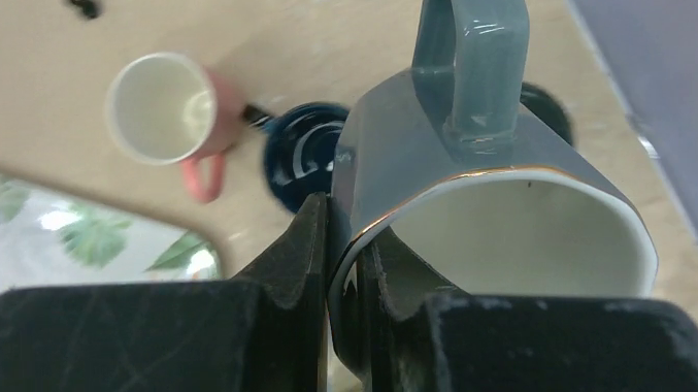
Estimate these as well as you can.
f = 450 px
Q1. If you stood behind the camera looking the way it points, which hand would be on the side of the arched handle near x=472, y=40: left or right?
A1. right

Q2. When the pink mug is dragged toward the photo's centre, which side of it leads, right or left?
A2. right

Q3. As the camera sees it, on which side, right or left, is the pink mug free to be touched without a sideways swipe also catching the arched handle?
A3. left

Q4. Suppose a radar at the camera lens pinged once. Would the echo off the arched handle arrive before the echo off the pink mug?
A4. yes

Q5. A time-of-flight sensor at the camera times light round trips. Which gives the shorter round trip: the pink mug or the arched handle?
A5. the arched handle

